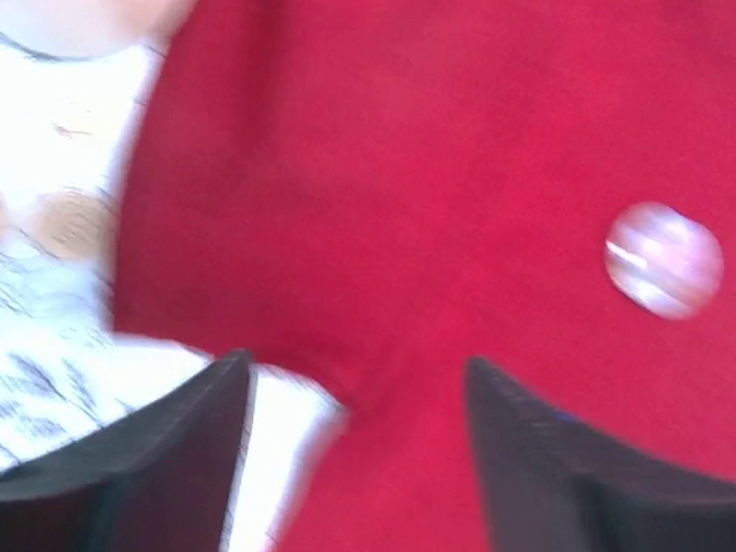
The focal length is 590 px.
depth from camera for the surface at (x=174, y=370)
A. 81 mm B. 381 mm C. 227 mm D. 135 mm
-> C.
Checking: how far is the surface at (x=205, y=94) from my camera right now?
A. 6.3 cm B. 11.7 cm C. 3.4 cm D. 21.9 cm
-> D.
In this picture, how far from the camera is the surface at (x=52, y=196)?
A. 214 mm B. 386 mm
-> A.
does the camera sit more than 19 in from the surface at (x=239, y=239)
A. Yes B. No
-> B.
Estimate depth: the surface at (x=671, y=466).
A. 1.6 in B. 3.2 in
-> B.
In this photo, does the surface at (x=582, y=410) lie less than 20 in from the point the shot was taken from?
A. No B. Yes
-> B.
